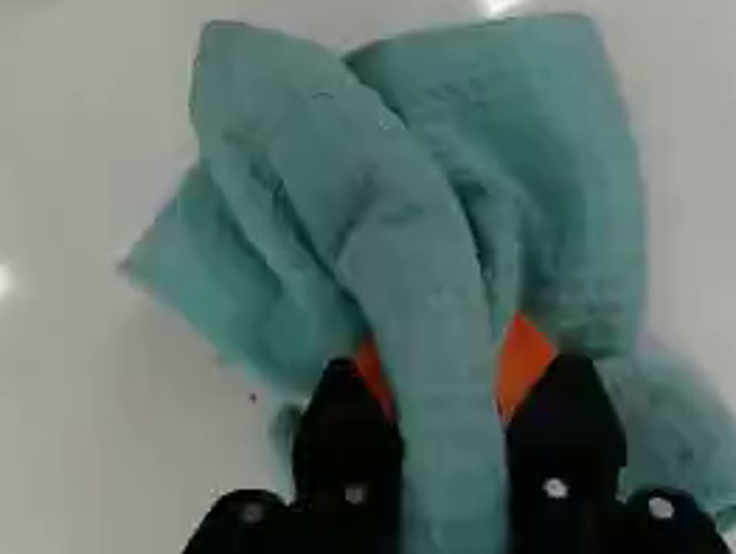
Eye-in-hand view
<question>In terms of distance to the camera, which is greater: the surface at [301, 32] or the towel @ [369, 172]?</question>
<answer>The surface at [301, 32]</answer>
<question>closer to camera: the surface at [411, 414] or the surface at [543, 274]?</question>
<answer>The surface at [411, 414]</answer>
<question>The surface at [549, 431] is how far from the camera? (Unit: cm) Round it.</question>
<answer>12cm</answer>
<question>Has the surface at [568, 552] got more than 30cm of space between it and the camera? Write 1 for yes and 0 for no.</question>
<answer>0</answer>
<question>Quick check: how far is the surface at [487, 366] from the towel @ [369, 172]? (Unit: cm) Round it.</question>
<answer>4cm</answer>
